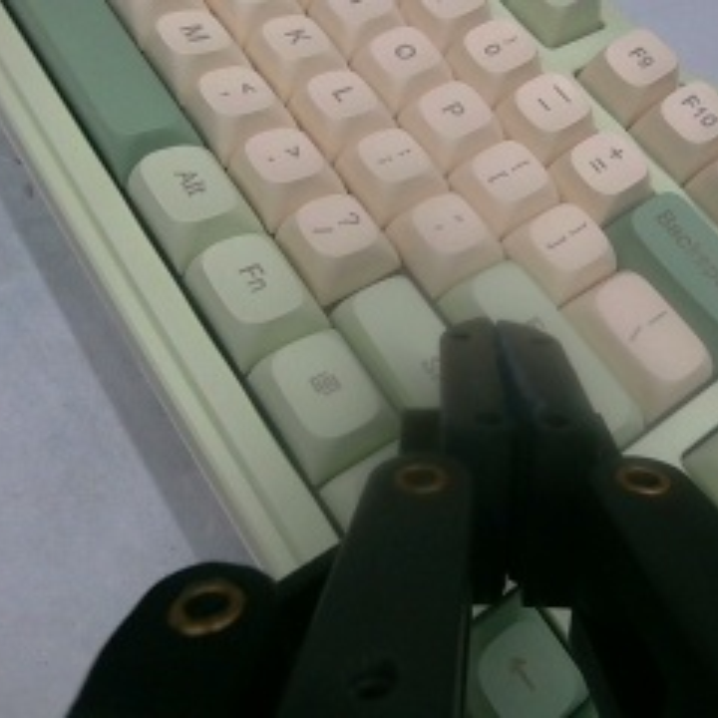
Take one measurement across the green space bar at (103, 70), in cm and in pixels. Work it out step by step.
True span: about 1.7 cm
Edge pixels: (63, 97), (136, 50)
Span in the image = sqrt((136 - 63)^2 + (97 - 50)^2) = 87 px
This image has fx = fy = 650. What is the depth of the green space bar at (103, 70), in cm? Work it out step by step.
Depth = focal length * true span / span in the image = 650 * 1.7 / 87 = 12.7 cm
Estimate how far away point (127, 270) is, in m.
0.116
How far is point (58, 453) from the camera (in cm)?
11.9
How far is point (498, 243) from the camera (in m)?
0.126
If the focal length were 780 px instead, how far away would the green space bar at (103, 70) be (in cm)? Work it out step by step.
Depth = focal length * true span / span in the image = 780 * 1.7 / 87 = 15.2 cm
